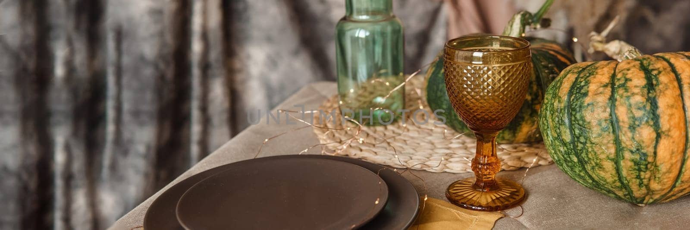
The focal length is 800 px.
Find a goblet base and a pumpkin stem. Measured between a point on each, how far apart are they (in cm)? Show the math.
Goblet base: pixel (486, 196), depth ≈ 81.3 cm
Pumpkin stem: pixel (612, 45), depth ≈ 86.6 cm
Gap in the image plane ≈ 21.5 cm
Depth gap = 86.6 - 81.3 = 5.3 cm
Total distance = sqrt(gap in the image plane^2 + depth gap^2) = sqrt(21.5^2 + 5.3^2) = 22.1 cm
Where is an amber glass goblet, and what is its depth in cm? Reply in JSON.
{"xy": [486, 111], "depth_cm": 78.3}
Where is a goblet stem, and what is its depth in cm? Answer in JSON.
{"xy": [486, 162], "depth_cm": 81.9}
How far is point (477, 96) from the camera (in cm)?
77.6
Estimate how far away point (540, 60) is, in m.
0.951
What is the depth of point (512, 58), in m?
0.760
